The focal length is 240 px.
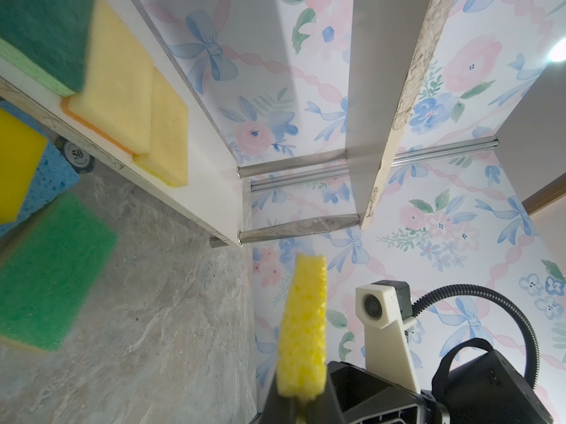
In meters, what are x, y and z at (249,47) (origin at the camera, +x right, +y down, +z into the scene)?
(-0.071, -0.342, 0.545)

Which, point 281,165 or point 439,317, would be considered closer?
point 281,165

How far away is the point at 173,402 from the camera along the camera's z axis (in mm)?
356

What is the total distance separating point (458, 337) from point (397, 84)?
0.761 metres

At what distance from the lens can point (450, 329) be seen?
66.5 centimetres

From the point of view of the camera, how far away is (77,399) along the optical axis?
0.237 metres

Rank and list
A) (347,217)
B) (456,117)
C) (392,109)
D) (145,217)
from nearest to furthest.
(392,109) → (145,217) → (347,217) → (456,117)

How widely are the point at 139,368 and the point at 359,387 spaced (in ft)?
0.902

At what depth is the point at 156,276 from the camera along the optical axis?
366mm

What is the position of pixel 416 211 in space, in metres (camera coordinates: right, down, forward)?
(0.488, -0.001, 0.833)

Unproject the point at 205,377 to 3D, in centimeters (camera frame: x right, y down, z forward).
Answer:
(-14.2, 28.7, 44.5)

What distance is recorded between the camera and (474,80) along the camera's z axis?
65.3 centimetres

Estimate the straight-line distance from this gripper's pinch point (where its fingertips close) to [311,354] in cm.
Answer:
2.3

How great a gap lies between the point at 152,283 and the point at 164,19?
1.530ft

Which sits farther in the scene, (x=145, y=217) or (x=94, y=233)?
(x=145, y=217)

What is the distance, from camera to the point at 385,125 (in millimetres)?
243

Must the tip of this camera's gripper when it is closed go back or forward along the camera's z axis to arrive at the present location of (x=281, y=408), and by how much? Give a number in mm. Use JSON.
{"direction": "back", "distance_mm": 32}

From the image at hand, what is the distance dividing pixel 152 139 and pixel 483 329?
0.908 m

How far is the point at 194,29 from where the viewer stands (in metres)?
0.507

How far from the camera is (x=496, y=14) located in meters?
0.516

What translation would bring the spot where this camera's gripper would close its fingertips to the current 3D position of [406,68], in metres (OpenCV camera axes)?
(0.088, -0.154, 0.083)

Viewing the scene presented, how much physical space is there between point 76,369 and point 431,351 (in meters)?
0.796

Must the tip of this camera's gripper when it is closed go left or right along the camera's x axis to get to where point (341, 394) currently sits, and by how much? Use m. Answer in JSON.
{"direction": "right", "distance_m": 0.046}

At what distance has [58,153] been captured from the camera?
247 mm

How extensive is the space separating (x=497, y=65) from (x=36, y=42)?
0.914 m

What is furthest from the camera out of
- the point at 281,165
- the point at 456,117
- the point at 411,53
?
the point at 456,117

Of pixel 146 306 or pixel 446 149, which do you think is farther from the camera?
pixel 446 149
